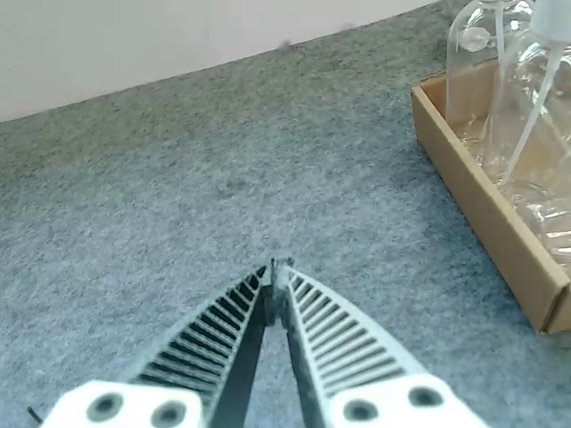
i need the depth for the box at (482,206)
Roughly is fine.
~19 cm

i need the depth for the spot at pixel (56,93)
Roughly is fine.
~46 cm

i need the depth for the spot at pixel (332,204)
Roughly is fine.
~26 cm

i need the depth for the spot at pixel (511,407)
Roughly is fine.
~16 cm

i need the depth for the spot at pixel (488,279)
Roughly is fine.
~20 cm

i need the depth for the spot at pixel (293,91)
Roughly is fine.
~36 cm

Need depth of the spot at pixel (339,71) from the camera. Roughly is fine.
~37 cm

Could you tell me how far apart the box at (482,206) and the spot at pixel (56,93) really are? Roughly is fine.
~47 cm

